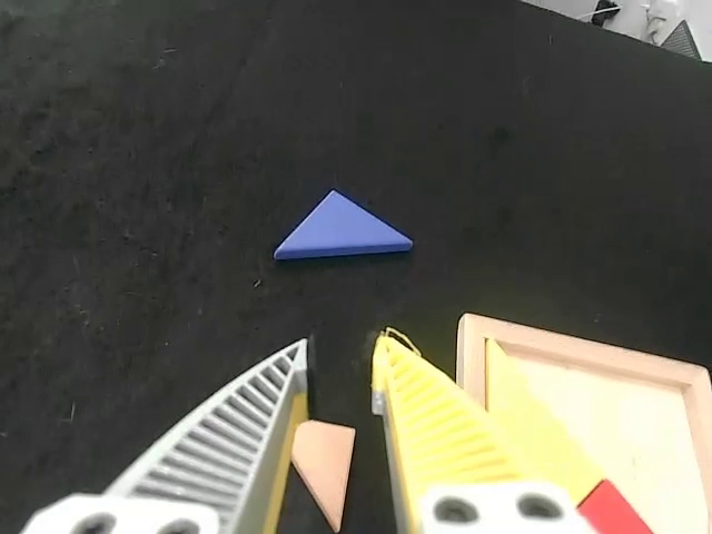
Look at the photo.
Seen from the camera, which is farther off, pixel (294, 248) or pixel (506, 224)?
pixel (506, 224)
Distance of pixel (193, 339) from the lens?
roughly 20.7 cm
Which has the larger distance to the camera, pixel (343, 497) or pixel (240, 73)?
pixel (240, 73)
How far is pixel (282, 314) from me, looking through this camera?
roughly 22.1 cm
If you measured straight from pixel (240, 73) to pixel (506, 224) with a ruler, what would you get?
roughly 17.6 cm
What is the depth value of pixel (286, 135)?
roughly 27.8 cm
